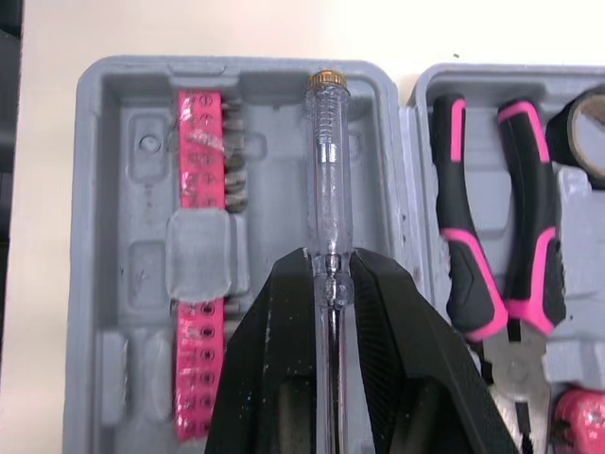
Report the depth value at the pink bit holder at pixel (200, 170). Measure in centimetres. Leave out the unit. 13.0
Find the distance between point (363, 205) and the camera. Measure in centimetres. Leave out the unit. 14.0
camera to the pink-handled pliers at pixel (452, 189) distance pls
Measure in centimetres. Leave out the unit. 14.2
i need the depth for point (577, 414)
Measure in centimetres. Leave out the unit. 13.9
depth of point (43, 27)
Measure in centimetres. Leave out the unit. 14.4
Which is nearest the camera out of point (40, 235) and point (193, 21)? point (40, 235)
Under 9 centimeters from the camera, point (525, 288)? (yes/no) No.
